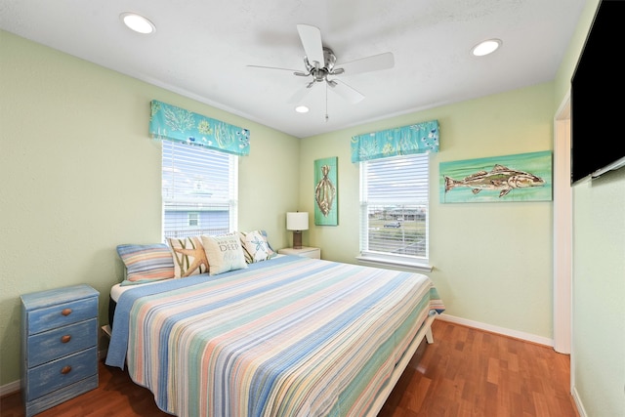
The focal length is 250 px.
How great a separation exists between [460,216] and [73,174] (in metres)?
3.85

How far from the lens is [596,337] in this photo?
1384 millimetres

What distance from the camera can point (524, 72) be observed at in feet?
7.62

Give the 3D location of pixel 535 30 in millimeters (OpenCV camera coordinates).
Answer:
(1579, -1258, 1773)

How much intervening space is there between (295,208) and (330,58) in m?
2.70

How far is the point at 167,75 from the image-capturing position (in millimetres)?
2430

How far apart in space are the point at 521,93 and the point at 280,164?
3113 millimetres

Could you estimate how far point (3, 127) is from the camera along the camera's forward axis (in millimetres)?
1785

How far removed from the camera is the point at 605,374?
1.25 metres

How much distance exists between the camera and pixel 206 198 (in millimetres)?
3115

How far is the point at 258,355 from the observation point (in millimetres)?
1094

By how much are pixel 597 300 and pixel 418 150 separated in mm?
2164

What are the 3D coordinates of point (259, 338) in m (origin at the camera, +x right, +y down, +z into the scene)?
(-0.27, 0.65, 1.25)

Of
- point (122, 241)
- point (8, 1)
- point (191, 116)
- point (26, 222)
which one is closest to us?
point (8, 1)

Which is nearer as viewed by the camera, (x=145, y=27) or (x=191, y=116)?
(x=145, y=27)

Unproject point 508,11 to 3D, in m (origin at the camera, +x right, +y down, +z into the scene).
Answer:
(1.26, -1.27, 1.61)

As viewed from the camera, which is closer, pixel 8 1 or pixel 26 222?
pixel 8 1

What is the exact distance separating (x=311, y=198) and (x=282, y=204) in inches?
19.8

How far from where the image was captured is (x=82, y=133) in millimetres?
2137

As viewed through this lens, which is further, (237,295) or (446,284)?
(446,284)

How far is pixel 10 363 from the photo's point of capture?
1835 millimetres

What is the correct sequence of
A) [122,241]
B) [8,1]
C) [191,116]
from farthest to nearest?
[191,116] > [122,241] > [8,1]

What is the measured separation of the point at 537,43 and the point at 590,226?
143cm
